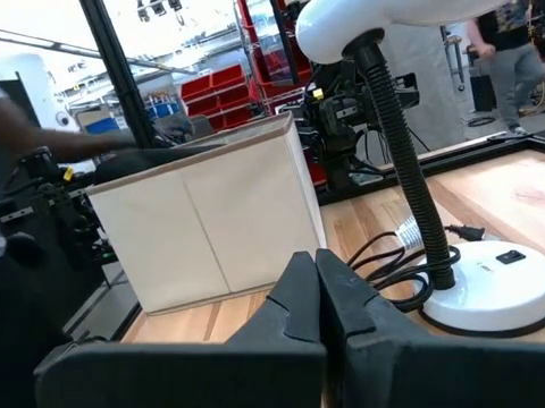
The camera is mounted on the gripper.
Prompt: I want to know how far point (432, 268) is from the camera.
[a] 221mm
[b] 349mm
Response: [b]

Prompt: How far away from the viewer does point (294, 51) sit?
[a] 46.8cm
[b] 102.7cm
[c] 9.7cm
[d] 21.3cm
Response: [b]

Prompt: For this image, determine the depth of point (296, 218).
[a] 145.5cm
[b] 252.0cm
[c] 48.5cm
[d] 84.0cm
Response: [c]

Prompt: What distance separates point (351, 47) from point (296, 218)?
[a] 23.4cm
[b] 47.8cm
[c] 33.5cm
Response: [a]

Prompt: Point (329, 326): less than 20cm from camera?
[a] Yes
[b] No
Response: [a]

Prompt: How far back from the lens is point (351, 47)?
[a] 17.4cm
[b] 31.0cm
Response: [b]

